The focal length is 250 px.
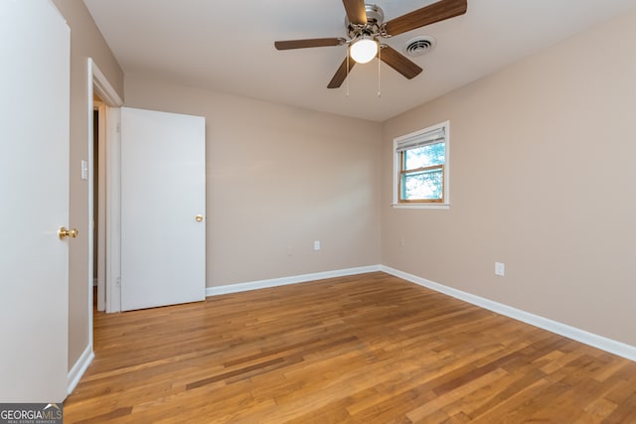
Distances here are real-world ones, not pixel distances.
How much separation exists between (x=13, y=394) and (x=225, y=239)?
6.98 ft

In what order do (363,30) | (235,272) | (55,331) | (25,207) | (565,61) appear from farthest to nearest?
(235,272) > (565,61) > (363,30) > (55,331) > (25,207)

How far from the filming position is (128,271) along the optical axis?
2471 mm

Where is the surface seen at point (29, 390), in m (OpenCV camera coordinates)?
(-1.21, 0.75, 1.03)

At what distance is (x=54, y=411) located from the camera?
117 centimetres

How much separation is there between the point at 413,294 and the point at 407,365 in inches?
57.8

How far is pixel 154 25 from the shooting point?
6.29ft

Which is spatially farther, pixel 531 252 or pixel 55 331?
pixel 531 252

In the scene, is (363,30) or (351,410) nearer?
(351,410)

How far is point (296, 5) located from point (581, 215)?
2707 millimetres

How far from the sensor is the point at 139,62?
240 centimetres

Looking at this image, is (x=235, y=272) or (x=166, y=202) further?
(x=235, y=272)

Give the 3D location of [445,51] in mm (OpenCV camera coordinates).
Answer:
(1138, -1435, 2186)

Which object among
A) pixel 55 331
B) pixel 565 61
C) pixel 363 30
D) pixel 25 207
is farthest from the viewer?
pixel 565 61

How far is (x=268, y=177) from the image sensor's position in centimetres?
329

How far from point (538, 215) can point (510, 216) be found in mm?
219

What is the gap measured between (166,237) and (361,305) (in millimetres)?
2201

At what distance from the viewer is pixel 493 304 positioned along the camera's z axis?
252 centimetres

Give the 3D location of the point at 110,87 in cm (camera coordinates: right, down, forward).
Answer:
(-181, -109, 214)

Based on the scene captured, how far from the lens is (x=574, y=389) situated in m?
1.43

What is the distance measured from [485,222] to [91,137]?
3567 mm

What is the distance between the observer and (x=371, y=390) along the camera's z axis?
1412mm

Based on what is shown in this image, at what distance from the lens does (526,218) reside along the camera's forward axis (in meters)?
2.29
